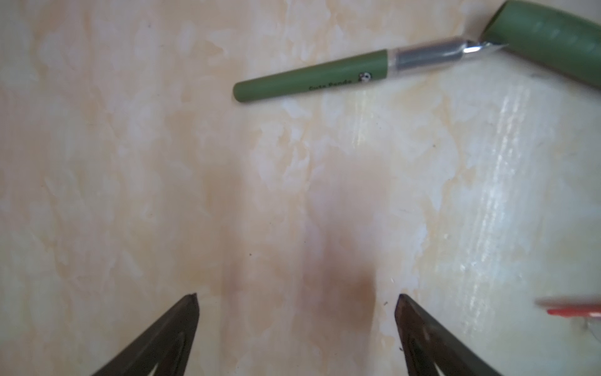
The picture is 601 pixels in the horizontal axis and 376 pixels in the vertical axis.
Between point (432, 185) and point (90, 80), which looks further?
point (90, 80)

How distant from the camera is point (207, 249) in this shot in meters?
0.140

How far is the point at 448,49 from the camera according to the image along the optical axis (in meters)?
0.094

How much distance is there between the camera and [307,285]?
4.87 inches

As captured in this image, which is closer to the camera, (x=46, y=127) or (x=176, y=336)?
(x=176, y=336)

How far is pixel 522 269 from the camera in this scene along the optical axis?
0.097 metres

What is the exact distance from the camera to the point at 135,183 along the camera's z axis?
15.1 centimetres

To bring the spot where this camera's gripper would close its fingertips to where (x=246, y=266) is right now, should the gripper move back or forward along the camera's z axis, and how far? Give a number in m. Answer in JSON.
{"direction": "forward", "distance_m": 0.039}

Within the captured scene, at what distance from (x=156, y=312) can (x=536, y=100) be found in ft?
0.816

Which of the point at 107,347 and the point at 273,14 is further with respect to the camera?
the point at 107,347

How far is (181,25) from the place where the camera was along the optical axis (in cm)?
13.1

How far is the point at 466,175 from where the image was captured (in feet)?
0.326

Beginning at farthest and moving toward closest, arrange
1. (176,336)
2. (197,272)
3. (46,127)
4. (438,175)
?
(46,127), (197,272), (438,175), (176,336)

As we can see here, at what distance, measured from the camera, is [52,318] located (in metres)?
0.187

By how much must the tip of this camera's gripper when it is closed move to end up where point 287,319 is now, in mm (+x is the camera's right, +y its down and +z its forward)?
(-4, 27, 35)

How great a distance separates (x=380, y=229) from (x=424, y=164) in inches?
1.47

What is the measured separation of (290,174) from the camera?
12.1cm

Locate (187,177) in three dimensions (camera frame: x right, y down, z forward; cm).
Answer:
(-7.1, -0.4, 13.9)

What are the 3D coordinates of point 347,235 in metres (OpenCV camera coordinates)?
(0.028, 0.027, 0.115)

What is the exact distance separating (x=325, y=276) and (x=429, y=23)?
13.0cm

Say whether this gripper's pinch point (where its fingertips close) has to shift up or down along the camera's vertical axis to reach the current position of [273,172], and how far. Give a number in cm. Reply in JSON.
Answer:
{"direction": "up", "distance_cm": 5.7}

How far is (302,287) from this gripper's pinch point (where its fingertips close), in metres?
0.032

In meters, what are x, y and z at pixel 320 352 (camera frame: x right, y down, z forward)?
(0.014, 0.093, 0.125)

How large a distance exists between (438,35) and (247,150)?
4.32 inches

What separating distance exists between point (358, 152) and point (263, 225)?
6.8 cm

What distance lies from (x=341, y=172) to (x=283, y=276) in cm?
6.8

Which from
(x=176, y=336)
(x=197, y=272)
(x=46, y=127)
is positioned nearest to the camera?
(x=176, y=336)
